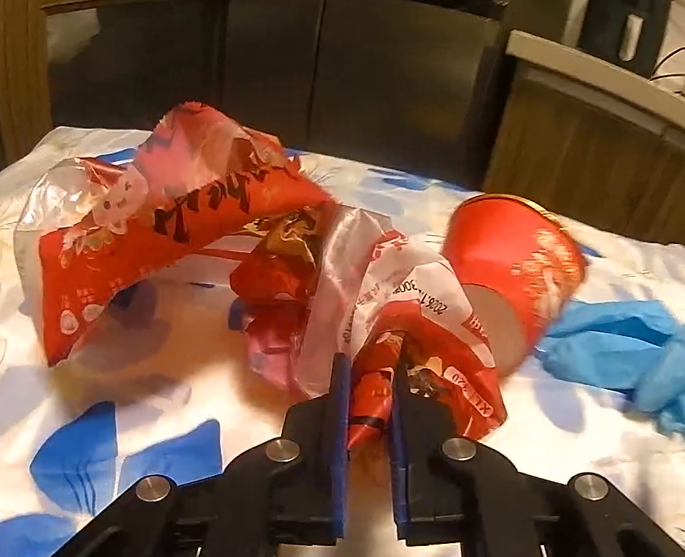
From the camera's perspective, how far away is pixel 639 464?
0.15 meters

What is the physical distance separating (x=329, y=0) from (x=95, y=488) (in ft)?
2.93

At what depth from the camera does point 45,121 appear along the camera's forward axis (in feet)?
2.47

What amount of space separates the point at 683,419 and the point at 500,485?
17.1 cm

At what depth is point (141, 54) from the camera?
3.015 ft

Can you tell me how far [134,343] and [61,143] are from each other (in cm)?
31.1

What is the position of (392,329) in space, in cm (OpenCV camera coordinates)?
(1.5, 1.6, 13.0)

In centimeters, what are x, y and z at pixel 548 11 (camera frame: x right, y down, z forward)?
(48.9, -64.4, 79.4)

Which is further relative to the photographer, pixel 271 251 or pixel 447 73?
pixel 447 73

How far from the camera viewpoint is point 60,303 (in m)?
0.11

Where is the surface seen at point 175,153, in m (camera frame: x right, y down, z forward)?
(-0.056, -0.041, 0.130)

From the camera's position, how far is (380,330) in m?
0.13

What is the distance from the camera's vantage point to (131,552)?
52mm

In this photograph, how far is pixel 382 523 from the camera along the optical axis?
0.13m

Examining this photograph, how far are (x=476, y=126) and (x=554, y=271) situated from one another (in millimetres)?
639

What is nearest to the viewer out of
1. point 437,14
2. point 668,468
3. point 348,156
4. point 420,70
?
point 668,468

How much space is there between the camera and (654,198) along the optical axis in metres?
0.64

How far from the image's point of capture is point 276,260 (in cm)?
14.3

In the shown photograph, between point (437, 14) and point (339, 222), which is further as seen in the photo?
point (437, 14)

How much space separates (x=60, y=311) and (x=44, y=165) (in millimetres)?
293

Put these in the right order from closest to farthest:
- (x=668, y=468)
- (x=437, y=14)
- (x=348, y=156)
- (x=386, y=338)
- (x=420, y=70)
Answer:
(x=386, y=338) < (x=668, y=468) < (x=437, y=14) < (x=420, y=70) < (x=348, y=156)

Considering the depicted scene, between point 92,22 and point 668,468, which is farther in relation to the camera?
point 92,22

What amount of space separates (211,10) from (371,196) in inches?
39.93
